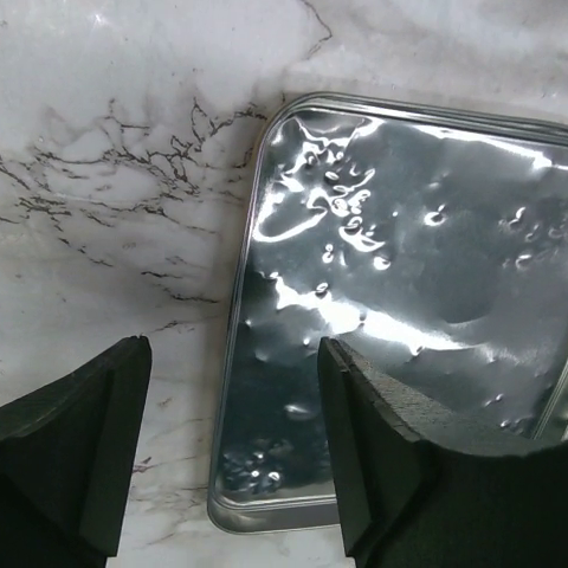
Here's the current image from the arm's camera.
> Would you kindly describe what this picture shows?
A shiny, dented metal tray lies on a white marble-patterned surface, with two dark gripper fingers reaching in from the bottom of the view.
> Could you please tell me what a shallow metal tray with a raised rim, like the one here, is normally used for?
Holding or carrying items
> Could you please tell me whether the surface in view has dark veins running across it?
Yes, it does.
> In this wrist-cam shot, is the silver tin located at (427, 296) right of the fingers? True or false?
true
> What's the depth to the silver tin located at (427, 296)? In mm, please. Leave out the unit.
193
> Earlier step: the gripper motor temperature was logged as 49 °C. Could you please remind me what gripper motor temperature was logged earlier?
The gripper motor temperature was logged as 49 °C.
